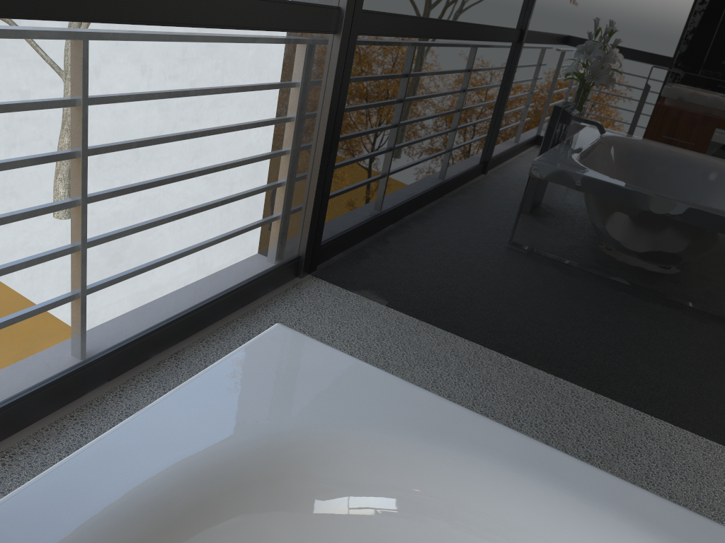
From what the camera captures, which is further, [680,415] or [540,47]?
[680,415]

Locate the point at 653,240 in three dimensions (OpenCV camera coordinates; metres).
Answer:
(0.94, -0.08, 2.04)

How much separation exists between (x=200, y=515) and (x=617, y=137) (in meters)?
1.70

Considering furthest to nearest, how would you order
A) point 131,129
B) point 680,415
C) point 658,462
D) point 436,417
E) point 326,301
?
point 131,129 → point 326,301 → point 680,415 → point 658,462 → point 436,417

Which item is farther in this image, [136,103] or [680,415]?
[136,103]

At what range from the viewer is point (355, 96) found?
237 cm

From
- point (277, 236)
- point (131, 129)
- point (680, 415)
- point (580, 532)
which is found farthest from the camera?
point (277, 236)

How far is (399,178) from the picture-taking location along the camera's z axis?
239 cm

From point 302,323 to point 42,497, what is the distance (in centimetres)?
153

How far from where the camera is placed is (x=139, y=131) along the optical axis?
311 centimetres

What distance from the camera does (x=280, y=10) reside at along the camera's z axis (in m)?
1.92

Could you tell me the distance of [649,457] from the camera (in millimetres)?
1981

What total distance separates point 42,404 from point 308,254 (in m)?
1.25

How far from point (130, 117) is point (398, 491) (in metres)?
2.60

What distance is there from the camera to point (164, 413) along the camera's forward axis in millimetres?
999

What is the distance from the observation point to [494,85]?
2.12 m

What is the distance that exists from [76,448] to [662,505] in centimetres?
132

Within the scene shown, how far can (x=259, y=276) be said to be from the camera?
7.82 ft

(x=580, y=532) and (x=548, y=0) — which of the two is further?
(x=548, y=0)

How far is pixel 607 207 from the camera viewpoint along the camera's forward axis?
81.5 inches

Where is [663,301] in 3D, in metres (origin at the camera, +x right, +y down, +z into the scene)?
(0.99, 0.12, 2.07)

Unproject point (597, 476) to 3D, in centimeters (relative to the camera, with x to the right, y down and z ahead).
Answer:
(40, 36, 106)

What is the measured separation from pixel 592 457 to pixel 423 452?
111 centimetres
